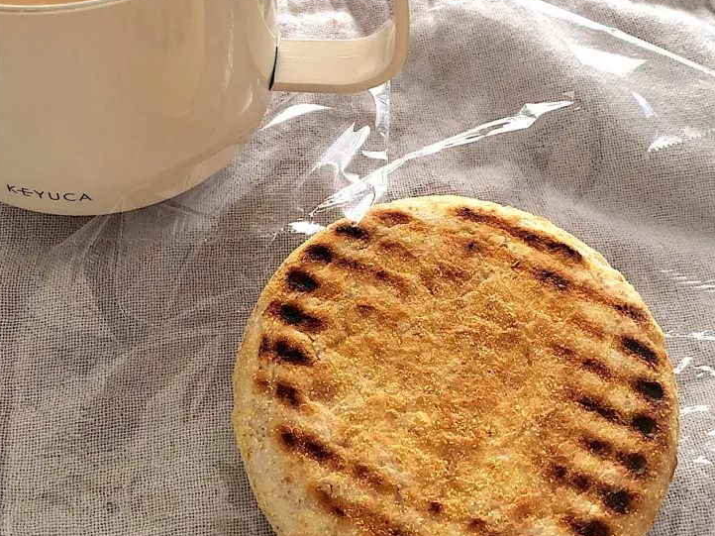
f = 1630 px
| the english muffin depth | 339 millimetres |
